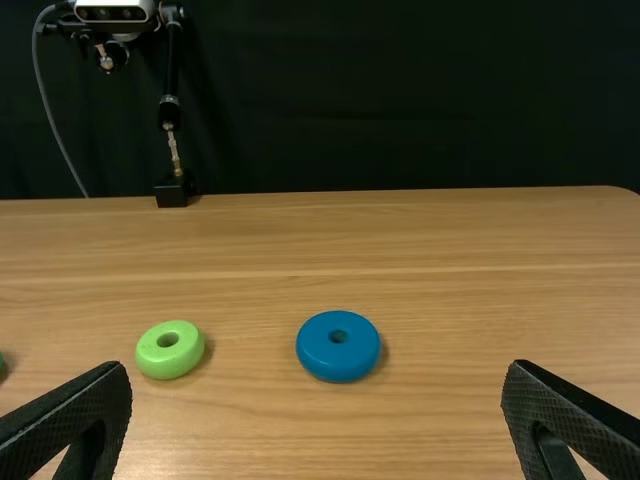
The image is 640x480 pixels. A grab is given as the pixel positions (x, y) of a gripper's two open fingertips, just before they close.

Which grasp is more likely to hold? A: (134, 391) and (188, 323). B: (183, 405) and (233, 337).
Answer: A

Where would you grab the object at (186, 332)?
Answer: [[124, 372], [216, 339]]

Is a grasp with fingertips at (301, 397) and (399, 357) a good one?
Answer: No

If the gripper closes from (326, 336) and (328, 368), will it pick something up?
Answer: No

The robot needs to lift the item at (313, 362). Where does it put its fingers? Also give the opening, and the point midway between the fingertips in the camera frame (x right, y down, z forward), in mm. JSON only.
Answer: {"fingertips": [[284, 350], [393, 352]], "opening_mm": 89, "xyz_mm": [20, 90, 317]}

